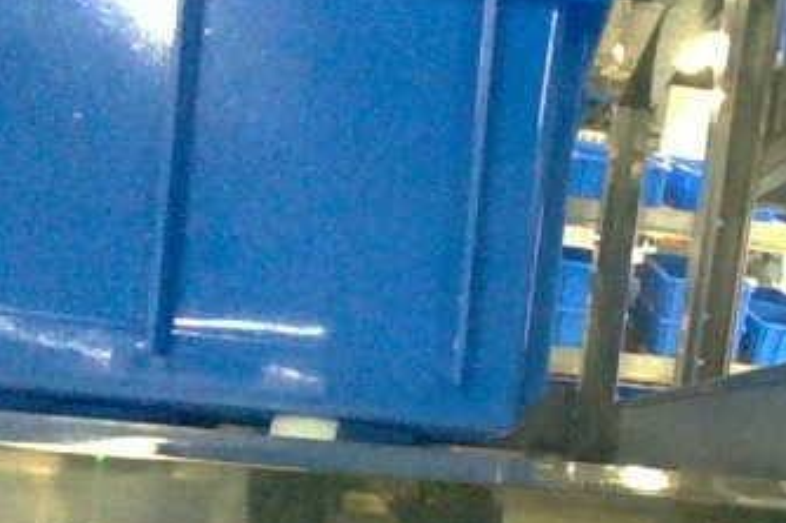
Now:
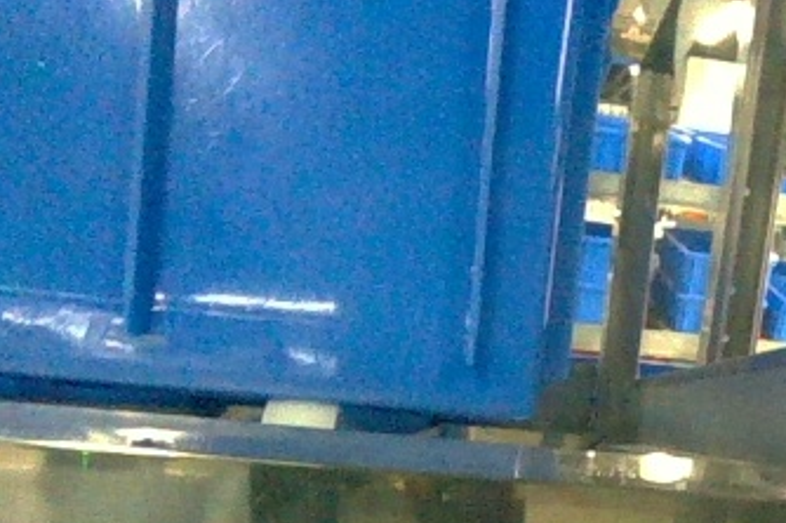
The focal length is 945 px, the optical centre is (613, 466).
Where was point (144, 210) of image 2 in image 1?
[166, 245]
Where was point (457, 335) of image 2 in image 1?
[446, 357]
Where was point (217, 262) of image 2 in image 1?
[231, 291]
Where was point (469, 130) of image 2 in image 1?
[457, 175]
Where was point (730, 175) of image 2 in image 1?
[705, 205]
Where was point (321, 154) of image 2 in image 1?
[324, 195]
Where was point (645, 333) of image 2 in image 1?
[625, 356]
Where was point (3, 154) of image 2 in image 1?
[40, 193]
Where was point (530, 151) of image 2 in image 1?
[512, 194]
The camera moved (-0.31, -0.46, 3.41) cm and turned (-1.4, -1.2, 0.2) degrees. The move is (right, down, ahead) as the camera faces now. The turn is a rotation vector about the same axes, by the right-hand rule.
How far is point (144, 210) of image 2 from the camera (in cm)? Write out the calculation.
Match in image 1: (166, 245)
Lens distortion: small
Corrected for the turn = (166, 245) rotated by (1.4, 1.2, -0.2) degrees = (187, 224)
Shift in x = 187 − 144 = 43 px
Pixels from centre = 187 − 613 = -426 px
Depth = (focal length × move right − pixels from centre × move ahead) / shift = (945 × (-0.31) − (-426) × 3.41) / 43 = (-292.95 − (-1452.66)) / 43 = 1159.71 / 43 = 27.0 cm
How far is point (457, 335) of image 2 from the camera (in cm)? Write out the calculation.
Match in image 1: (446, 357)
Lens distortion: small
Corrected for the turn = (446, 357) rotated by (1.4, 1.2, -0.2) degrees = (465, 335)
Shift in x = 465 − 457 = 8 px, too small to triangulate
Depth by eye ≈ 29.9 cm
